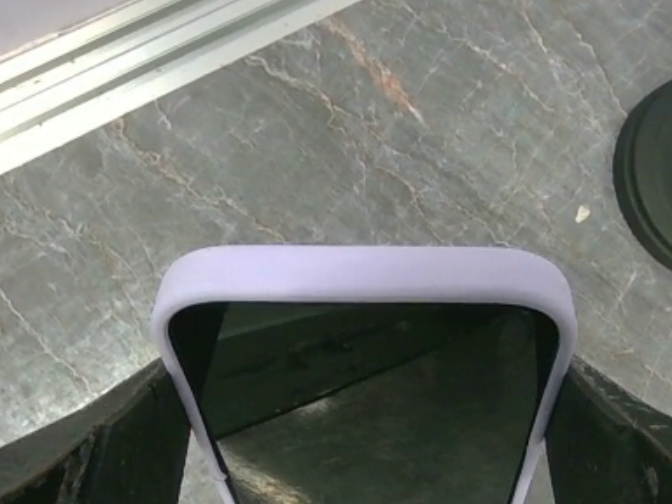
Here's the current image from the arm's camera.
depth reading for pixel column 620, row 417: 101 millimetres
distance camera to pixel column 380, row 375: 130 millimetres
real distance pixel column 382, row 4 to pixel column 237, row 406: 267 millimetres
distance from camera to pixel column 237, row 406: 138 millimetres
farther from viewpoint pixel column 415, row 114 vs pixel column 569, row 373: pixel column 415, row 114
pixel column 301, row 14 / pixel column 380, row 375 distance: 265 millimetres
